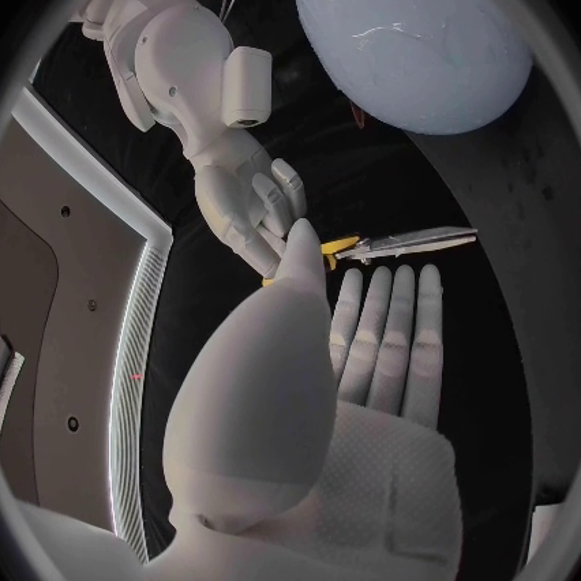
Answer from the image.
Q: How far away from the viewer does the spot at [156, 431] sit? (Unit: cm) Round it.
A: Approximately 78 cm.
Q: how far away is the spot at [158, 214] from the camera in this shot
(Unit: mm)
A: Approximately 1320 mm.
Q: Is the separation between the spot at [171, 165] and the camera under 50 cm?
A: No.
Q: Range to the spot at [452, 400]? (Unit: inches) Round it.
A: Approximately 13 in.
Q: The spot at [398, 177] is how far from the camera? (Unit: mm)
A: Approximately 627 mm.
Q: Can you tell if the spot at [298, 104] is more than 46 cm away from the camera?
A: Yes.
